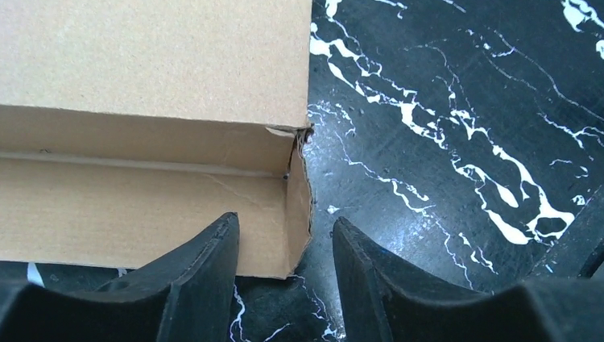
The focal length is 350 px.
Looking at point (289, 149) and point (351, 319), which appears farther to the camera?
point (289, 149)

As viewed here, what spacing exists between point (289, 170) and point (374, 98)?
0.075m

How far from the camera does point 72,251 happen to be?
0.161m

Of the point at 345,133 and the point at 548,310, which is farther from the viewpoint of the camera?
the point at 345,133

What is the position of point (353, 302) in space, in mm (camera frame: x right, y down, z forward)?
(15, 37, 99)

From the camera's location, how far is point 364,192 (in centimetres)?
19.0

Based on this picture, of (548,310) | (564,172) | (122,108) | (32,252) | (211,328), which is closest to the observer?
(548,310)

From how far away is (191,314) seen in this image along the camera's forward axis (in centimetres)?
7.6

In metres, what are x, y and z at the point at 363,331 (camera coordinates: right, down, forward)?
(0.015, 0.040, 0.086)

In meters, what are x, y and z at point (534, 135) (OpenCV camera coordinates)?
(0.138, -0.021, 0.210)

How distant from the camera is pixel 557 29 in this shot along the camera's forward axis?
23.4 cm

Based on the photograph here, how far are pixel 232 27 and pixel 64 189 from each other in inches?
4.53

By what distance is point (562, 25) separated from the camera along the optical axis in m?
0.236

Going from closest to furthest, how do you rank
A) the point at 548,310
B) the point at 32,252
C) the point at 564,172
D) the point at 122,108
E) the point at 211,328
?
the point at 548,310 < the point at 211,328 < the point at 122,108 < the point at 32,252 < the point at 564,172

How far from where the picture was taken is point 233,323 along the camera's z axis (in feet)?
0.542

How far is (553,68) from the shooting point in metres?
0.225

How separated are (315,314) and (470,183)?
0.368ft

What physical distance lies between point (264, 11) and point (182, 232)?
0.105 m

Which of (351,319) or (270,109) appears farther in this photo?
(270,109)

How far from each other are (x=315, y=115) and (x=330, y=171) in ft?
0.111

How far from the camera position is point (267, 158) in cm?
15.6

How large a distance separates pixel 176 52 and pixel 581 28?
259 mm

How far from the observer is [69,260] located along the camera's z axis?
0.161 meters
